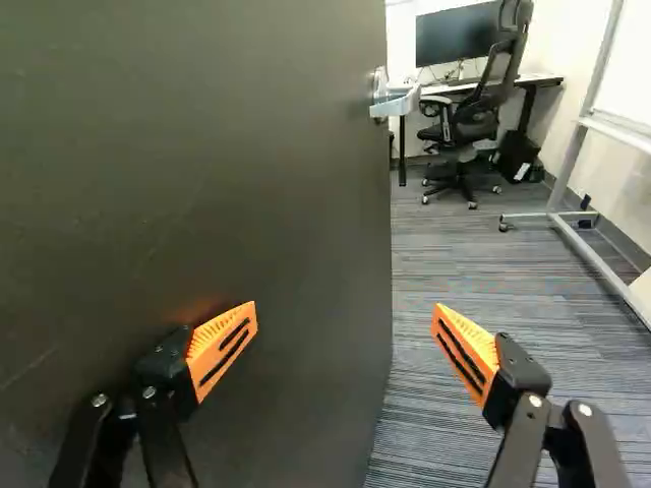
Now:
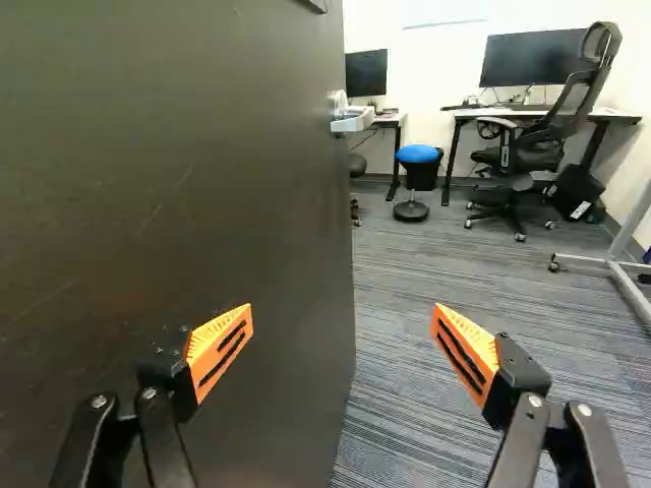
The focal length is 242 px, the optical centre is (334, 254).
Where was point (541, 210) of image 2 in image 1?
[488, 177]
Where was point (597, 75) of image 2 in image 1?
[516, 43]
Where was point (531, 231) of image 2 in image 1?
[481, 197]
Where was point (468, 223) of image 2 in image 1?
[425, 199]
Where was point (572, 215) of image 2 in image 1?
[515, 177]
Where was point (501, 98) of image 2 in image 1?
[438, 75]
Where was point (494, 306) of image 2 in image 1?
[456, 271]
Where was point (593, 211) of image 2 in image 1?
[533, 171]
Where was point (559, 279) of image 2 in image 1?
[510, 237]
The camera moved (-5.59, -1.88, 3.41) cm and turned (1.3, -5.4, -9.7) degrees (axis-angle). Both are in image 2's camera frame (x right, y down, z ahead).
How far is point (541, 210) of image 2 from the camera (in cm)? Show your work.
In image 1: (488, 177)
Lens distortion: small
Without the rotation = (488, 177) rotated by (-1.3, 5.4, 9.7) degrees = (532, 208)
Shift in x = 532 − 541 = -9 px, too small to triangulate
Estimated depth ≈ 214.2 cm
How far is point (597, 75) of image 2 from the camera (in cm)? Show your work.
In image 1: (516, 43)
Lens distortion: too large to triangulate
Estimated depth ≈ 124.1 cm
